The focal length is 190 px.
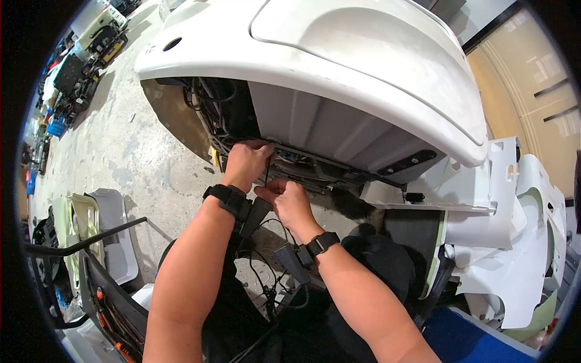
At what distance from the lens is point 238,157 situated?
0.275m

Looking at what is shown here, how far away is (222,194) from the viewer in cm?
24.1

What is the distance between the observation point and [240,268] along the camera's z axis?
27.76 inches

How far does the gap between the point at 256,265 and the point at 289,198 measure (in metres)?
0.518

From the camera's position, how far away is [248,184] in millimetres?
279

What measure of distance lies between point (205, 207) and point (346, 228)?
64.2cm

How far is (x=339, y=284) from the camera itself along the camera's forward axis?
24.7 centimetres

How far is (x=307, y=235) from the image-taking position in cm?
28.3

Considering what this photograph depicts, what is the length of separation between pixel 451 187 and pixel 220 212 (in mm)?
651

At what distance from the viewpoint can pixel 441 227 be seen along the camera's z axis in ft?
1.699

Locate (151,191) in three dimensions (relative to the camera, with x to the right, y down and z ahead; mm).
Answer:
(-712, 1, 663)

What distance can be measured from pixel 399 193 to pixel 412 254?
0.229 m

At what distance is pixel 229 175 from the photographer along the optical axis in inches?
10.13

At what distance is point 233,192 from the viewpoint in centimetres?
25.2

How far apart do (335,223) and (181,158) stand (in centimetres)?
72.8

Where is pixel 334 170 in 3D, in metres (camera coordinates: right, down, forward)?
(0.070, -0.049, 0.431)

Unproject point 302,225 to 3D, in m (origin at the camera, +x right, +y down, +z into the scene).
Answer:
(-0.003, 0.053, 0.287)
